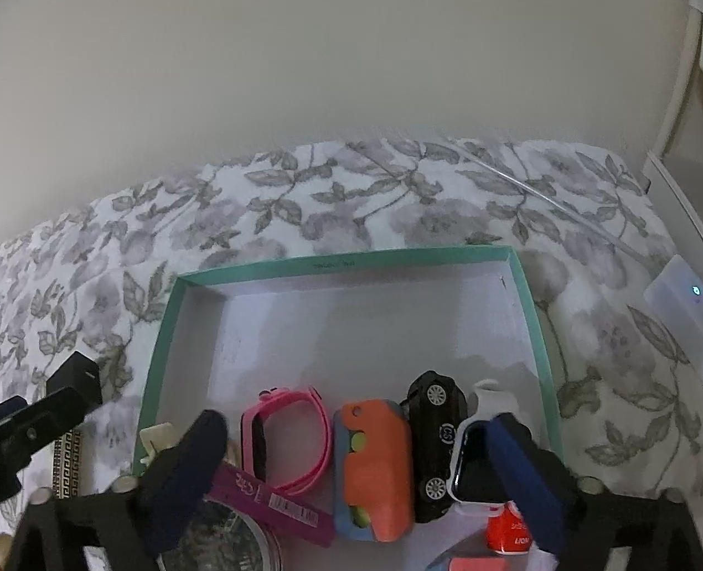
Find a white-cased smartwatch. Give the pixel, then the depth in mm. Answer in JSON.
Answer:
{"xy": [473, 467], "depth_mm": 118}

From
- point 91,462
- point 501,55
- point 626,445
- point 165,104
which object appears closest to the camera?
point 626,445

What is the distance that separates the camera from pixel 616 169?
0.28 meters

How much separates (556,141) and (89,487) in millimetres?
553

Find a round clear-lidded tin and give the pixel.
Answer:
[221,564]

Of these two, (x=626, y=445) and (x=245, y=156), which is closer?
(x=626, y=445)

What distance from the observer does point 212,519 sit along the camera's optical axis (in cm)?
13.0

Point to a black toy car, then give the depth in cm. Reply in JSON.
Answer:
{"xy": [434, 447], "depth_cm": 13.5}

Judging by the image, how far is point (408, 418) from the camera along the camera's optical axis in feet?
0.52

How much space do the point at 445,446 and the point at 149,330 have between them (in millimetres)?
232

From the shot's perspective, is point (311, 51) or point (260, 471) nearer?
point (260, 471)

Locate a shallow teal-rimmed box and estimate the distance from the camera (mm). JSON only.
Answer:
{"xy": [349, 262], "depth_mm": 215}

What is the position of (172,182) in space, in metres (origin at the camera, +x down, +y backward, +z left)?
(-0.128, -0.356, 0.213)

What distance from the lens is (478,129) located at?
326 millimetres

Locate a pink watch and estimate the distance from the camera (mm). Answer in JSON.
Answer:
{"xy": [293, 439], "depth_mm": 175}

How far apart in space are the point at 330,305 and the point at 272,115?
0.782ft

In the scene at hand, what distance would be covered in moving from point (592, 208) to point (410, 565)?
31.2 cm

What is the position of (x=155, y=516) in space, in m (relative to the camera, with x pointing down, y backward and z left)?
(0.051, -0.054, 0.045)

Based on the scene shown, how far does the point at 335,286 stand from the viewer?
8.98 inches

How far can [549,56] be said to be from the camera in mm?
248

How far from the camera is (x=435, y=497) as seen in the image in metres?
0.12

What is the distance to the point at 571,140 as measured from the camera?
0.31 m
